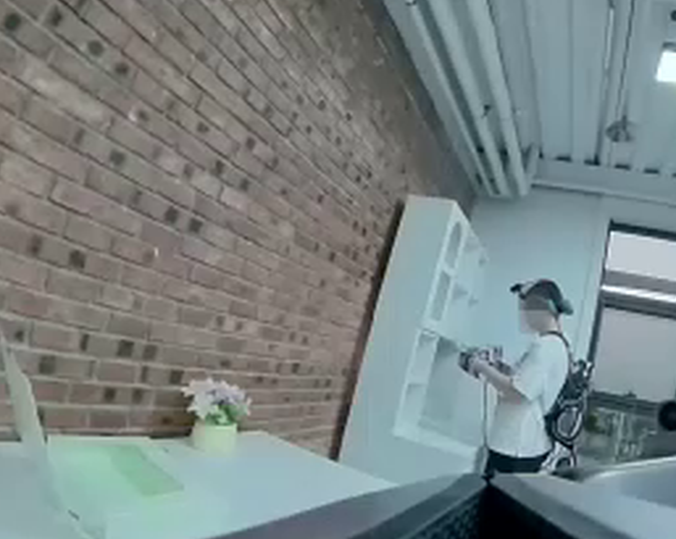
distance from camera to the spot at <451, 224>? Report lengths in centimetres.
190.0
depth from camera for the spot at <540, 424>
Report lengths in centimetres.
154.1
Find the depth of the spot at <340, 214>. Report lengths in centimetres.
171.3
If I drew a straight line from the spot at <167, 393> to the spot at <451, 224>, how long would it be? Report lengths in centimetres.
140.2
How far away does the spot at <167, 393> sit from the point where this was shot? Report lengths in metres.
1.145
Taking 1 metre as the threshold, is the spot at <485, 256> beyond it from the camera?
yes
